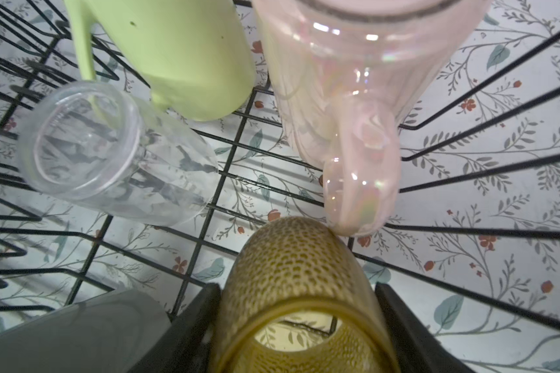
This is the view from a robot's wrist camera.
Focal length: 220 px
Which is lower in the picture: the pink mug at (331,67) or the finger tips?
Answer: the finger tips
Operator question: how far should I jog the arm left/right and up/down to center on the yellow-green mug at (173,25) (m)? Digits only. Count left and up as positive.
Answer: 0.069, 0.102
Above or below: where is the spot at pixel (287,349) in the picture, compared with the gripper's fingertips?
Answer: below
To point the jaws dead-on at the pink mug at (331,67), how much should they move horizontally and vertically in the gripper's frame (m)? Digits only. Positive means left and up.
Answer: -0.010, 0.085
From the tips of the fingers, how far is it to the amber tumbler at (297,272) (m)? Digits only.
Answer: 0.032
